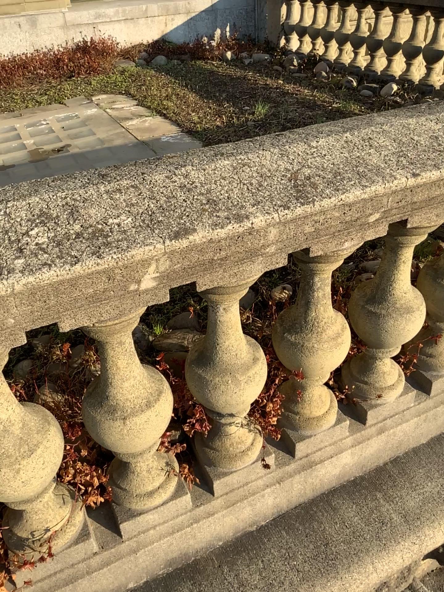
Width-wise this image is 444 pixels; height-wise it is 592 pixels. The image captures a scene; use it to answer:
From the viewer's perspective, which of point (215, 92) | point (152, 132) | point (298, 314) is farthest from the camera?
point (215, 92)

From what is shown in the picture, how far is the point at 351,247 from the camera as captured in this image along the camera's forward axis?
1100mm

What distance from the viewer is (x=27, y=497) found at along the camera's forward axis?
104cm

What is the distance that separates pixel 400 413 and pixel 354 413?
167mm

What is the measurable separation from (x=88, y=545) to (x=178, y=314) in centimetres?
82

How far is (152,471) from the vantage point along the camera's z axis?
1.22m

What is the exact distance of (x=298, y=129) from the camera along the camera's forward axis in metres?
1.07

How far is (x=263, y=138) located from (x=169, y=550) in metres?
1.07

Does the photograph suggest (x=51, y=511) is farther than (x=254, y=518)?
No

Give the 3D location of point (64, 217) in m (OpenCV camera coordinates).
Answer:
(-0.24, -0.11, 0.77)

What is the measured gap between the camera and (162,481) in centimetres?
124

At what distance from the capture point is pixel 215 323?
3.63 feet

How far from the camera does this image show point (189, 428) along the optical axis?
1407mm

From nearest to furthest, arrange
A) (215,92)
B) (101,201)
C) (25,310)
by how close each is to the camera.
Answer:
(25,310) < (101,201) < (215,92)

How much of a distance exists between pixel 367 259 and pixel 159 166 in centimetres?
134

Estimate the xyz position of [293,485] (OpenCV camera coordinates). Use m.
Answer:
(0.21, 0.57, 1.43)

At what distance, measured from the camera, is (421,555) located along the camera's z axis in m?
1.44

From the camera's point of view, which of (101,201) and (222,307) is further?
(222,307)

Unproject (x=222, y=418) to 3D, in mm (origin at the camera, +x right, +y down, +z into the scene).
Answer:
(3, 337, 1282)

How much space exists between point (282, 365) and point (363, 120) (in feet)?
2.08

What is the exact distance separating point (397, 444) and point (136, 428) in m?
0.91

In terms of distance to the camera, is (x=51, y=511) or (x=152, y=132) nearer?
(x=51, y=511)

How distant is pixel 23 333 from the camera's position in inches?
57.4
